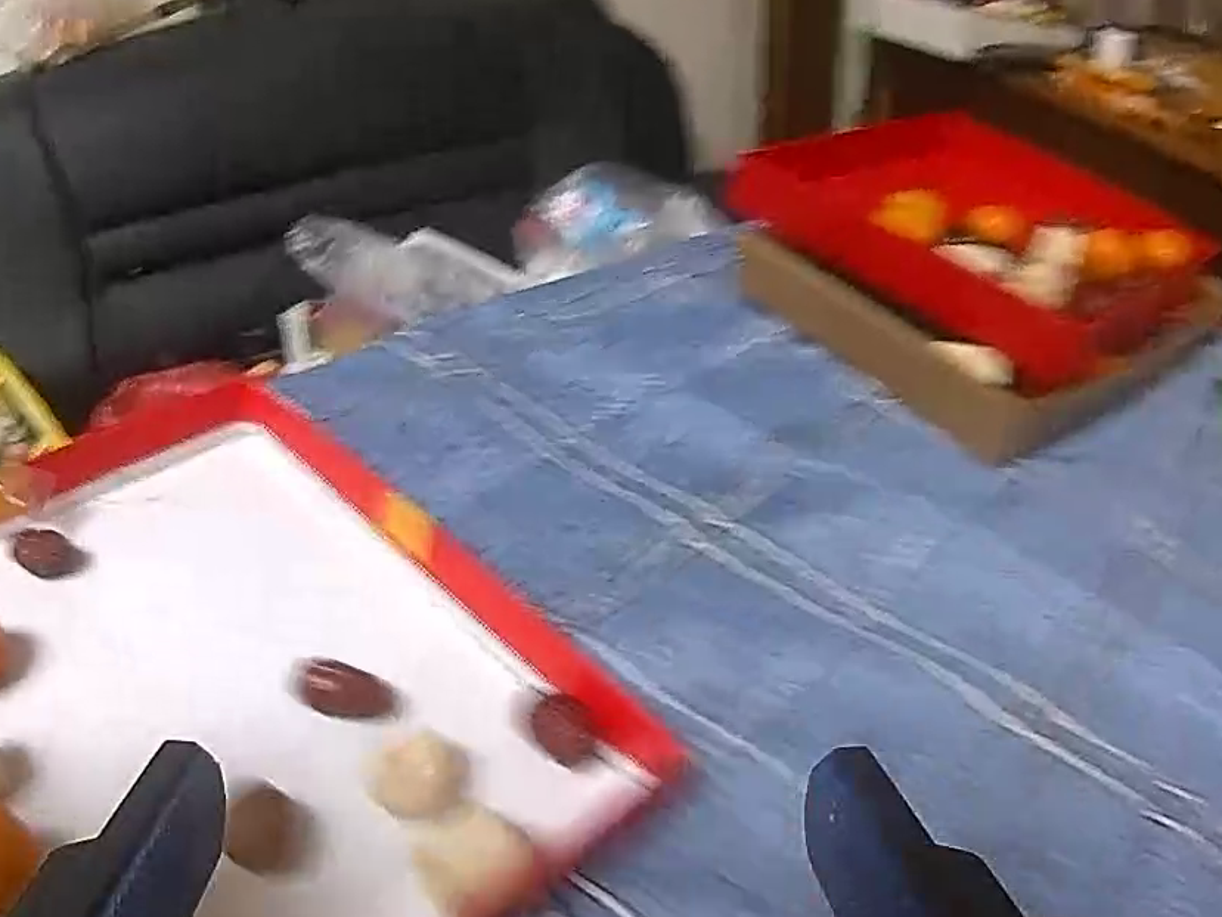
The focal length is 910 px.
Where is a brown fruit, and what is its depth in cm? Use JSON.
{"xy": [331, 687], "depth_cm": 27.7}
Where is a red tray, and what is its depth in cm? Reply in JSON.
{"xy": [815, 194], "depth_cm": 45.7}
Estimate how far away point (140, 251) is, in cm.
105.6
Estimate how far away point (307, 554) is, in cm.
34.5
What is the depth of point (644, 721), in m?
0.255
